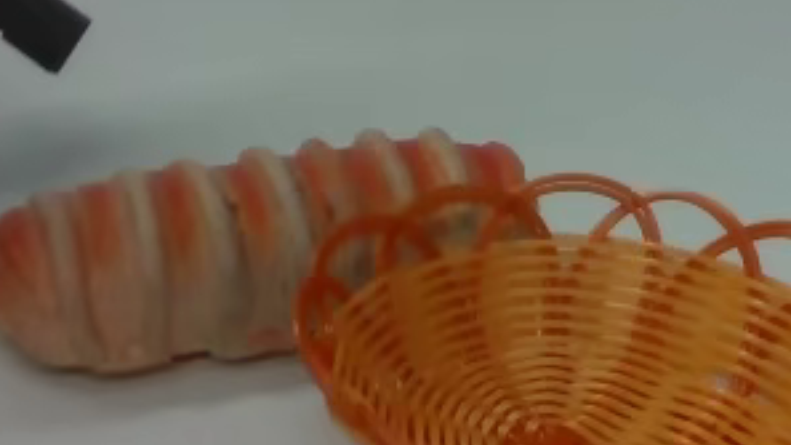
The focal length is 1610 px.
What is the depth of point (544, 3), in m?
0.650
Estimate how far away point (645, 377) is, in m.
0.353
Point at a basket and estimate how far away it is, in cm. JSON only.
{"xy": [701, 443], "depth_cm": 33.8}
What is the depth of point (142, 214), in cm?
37.2
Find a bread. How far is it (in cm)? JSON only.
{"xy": [225, 254], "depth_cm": 37.9}
